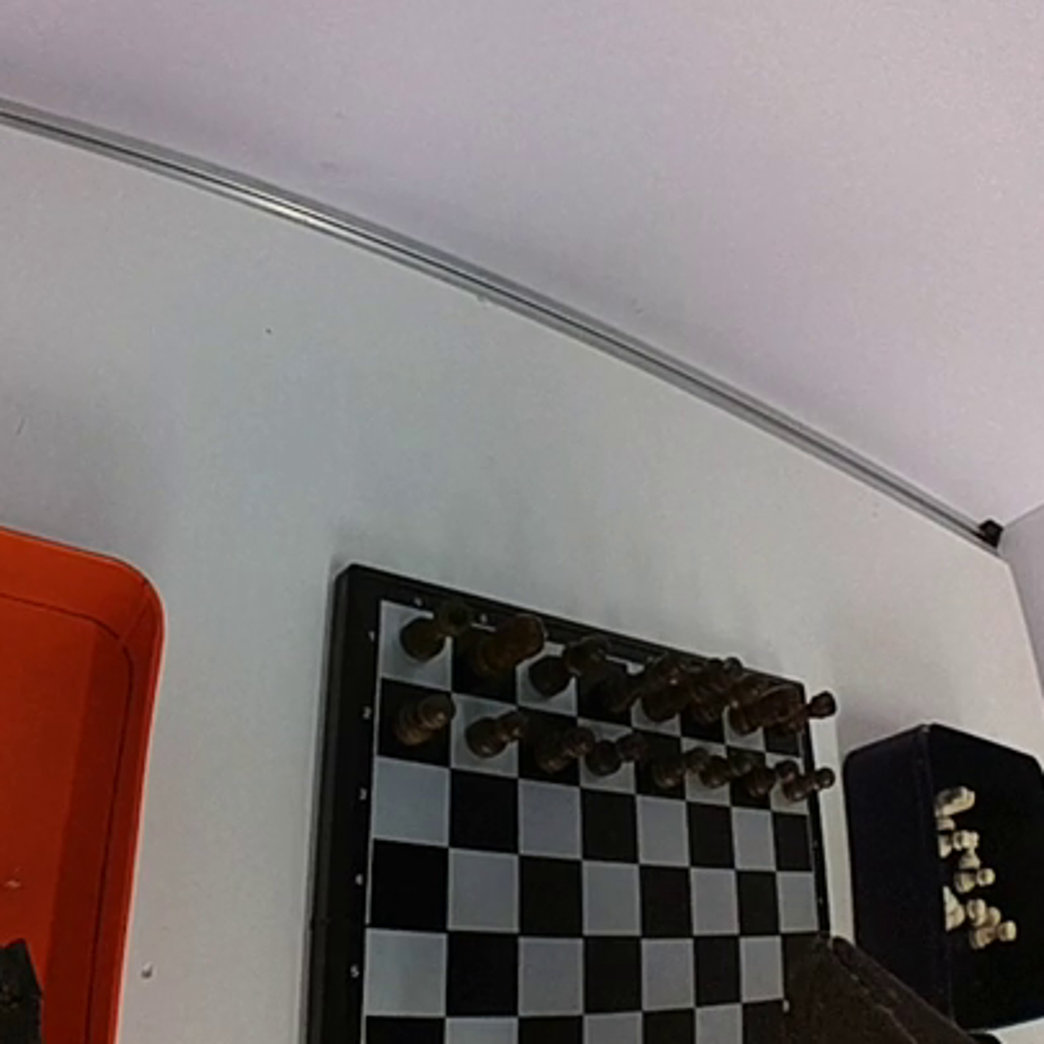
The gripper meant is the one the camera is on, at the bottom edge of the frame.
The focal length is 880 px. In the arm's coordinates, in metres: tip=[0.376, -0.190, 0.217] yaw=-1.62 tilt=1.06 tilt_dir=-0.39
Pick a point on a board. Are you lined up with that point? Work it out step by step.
Board: at (550, 952)
Where the gripper would land if it went straight down: (120, 994)
Gap right in the image ~ 0.170 m
Gap up in the image ~ 0.022 m
Image right, in the arm's axes = (cos(yaw), sin(yaw)) = (cos(-1.62), sin(-1.62)) = (-0.049, -0.999)
Image up, in the arm's axes = (-sin(yaw), cos(yaw)) = (0.999, -0.049)
Move = gap right * image right + gap up * image up = 0.170 * (-0.049, -0.999) + 0.022 * (0.999, -0.049) = (0.014, -0.171) m
New position = tip + move = (0.376, -0.190) + (0.014, -0.171) = (0.390, -0.361) m
Distance to move = sqrt(0.014**2 + (-0.171)**2) = 0.172 m
Lined up (within 0.02 m)? 0.172 >= 0.02, so no
